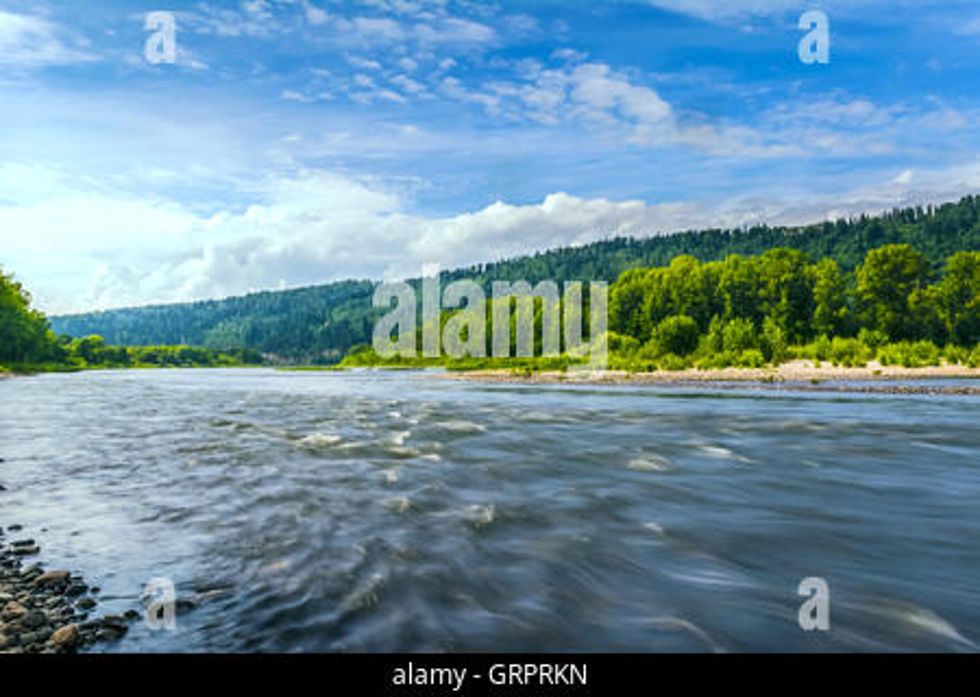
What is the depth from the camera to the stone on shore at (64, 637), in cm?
660.2
